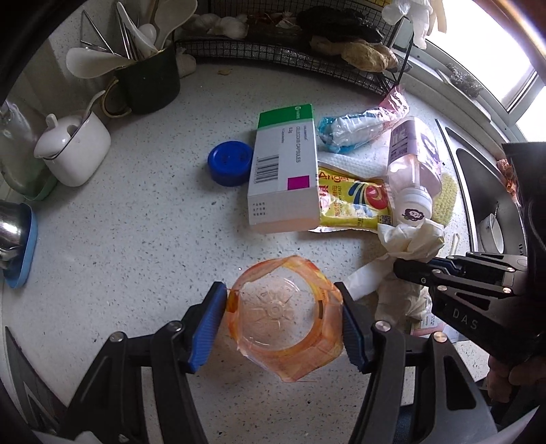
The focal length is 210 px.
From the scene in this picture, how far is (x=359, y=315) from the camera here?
8.5cm

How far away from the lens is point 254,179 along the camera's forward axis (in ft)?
0.55

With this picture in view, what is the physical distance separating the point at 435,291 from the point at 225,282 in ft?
0.51

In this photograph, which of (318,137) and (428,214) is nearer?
(428,214)

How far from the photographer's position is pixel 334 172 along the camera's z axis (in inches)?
7.73

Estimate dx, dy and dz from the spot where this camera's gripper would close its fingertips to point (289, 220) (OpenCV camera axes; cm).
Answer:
(1.0, -4.1, 2.3)

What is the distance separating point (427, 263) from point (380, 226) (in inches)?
2.13

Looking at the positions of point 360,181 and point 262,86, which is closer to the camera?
point 360,181

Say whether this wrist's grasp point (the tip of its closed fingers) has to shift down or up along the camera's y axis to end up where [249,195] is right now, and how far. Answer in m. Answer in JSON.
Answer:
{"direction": "up", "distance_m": 0.061}

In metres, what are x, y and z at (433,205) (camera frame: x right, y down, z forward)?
(0.175, -0.027, 0.185)

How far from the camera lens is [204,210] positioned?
180mm

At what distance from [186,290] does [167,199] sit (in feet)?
0.29

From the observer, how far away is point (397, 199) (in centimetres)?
17.9

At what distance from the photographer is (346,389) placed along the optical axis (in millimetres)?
136

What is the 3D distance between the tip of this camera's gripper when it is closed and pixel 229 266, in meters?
0.05

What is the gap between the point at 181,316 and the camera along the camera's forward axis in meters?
0.15

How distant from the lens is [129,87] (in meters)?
0.17

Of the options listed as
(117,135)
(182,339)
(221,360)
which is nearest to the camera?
(182,339)

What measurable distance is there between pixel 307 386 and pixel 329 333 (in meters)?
0.09

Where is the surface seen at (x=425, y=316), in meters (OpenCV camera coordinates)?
(0.153, 0.089, 0.161)

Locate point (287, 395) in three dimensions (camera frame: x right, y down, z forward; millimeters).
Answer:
(9, 137, 132)

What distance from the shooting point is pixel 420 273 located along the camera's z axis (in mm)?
132

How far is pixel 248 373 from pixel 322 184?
17.9cm

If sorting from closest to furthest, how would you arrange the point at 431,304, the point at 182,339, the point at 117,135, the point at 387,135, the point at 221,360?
the point at 182,339 → the point at 221,360 → the point at 431,304 → the point at 117,135 → the point at 387,135

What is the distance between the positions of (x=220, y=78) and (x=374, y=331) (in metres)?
0.36

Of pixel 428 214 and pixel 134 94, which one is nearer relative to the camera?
pixel 428 214

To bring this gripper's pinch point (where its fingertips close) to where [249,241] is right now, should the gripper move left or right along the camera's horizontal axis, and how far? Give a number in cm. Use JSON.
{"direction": "left", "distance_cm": 2.2}
